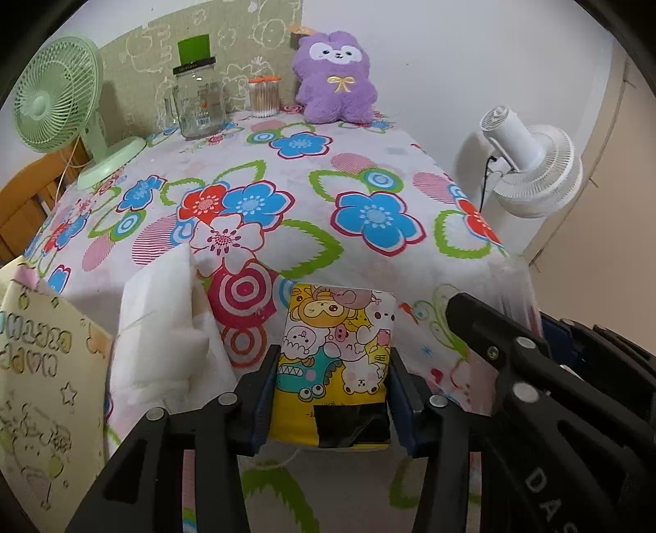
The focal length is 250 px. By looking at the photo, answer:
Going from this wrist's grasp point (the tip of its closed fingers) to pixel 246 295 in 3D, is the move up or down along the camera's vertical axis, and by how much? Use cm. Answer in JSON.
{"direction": "up", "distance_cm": 2.9}

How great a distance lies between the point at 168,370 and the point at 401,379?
0.10 meters

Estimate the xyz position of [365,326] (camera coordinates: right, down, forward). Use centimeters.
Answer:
(1.5, 1.7, 11.0)

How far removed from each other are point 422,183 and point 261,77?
1.089ft

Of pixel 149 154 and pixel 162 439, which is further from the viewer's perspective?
pixel 149 154

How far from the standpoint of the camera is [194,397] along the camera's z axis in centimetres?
10.0

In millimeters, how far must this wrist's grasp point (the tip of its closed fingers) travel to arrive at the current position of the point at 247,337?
51

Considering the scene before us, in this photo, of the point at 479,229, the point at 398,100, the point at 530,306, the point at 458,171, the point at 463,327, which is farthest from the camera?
the point at 458,171

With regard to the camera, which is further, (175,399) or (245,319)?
(245,319)

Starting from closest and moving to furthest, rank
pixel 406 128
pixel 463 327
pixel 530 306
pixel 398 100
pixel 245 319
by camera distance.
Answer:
1. pixel 530 306
2. pixel 463 327
3. pixel 245 319
4. pixel 398 100
5. pixel 406 128

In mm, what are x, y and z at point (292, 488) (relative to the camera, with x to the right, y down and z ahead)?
(-19, 101, 96)

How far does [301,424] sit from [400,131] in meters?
0.43

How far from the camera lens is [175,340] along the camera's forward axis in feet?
0.32

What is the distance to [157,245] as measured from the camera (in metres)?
0.18

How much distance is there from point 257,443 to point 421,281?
148 mm

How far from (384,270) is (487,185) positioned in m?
0.53

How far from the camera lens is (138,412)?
3.57 inches

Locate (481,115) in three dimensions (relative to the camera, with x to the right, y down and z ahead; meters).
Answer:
(0.410, -0.465, 0.476)

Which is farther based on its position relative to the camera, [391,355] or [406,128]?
[406,128]

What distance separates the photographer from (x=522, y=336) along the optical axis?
67 mm

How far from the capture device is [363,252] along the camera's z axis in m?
0.18

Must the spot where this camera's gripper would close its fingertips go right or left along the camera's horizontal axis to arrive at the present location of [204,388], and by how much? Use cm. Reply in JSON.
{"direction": "left", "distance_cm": 6.0}

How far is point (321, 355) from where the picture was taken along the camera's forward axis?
0.331 ft

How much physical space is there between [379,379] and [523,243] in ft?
4.43

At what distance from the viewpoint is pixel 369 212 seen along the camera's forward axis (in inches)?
8.39

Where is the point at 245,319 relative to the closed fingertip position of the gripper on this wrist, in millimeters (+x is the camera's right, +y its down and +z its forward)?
(-53, -15, 19)

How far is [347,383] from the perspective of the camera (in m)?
0.10
